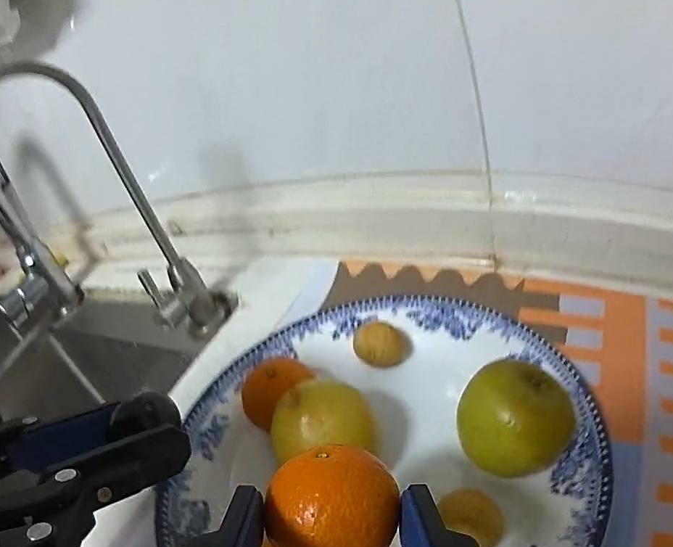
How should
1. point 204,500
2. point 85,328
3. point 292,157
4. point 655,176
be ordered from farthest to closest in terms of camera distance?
point 85,328
point 292,157
point 655,176
point 204,500

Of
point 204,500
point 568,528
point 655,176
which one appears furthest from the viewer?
point 655,176

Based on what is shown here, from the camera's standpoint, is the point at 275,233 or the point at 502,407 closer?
the point at 502,407

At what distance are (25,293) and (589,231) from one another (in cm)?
56.3

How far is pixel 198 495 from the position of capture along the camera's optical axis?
0.633 ft

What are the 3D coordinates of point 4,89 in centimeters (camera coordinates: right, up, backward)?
(-41.4, 26.9, -42.7)

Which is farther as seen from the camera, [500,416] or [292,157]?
[292,157]

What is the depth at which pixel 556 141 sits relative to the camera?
24.4 centimetres

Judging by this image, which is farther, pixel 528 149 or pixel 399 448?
pixel 528 149

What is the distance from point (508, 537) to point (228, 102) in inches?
13.44

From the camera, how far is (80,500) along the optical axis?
0.099 metres

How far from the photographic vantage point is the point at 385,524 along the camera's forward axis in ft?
0.341

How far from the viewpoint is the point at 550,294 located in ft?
0.828

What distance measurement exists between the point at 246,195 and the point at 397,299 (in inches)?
7.22

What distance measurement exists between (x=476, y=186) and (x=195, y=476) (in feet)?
0.814

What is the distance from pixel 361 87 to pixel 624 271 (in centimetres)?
20.7

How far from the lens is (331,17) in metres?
0.257

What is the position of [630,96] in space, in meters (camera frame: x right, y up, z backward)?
(0.164, 0.112, -0.203)

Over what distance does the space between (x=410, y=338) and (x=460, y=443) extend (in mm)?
84

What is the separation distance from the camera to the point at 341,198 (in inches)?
13.36

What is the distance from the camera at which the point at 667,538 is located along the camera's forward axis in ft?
0.398

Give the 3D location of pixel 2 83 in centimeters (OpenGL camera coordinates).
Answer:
(-41.3, 27.6, -41.8)

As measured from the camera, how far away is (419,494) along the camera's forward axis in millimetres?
103
